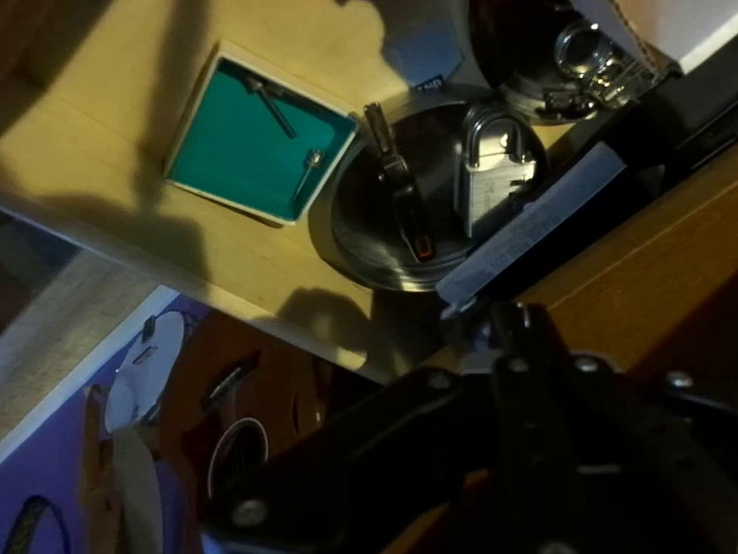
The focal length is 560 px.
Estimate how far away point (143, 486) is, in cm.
98.2
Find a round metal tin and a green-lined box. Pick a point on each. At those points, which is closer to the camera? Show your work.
Round metal tin: pixel (383, 253), depth ≈ 33.8 cm
Green-lined box: pixel (253, 138), depth ≈ 27.5 cm
Comparison: 27.5 < 33.8
Closer: green-lined box
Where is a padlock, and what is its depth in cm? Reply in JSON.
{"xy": [495, 172], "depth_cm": 31.5}
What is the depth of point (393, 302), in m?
0.383
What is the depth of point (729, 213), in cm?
21.8
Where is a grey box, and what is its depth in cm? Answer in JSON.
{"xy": [537, 222], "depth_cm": 30.3}
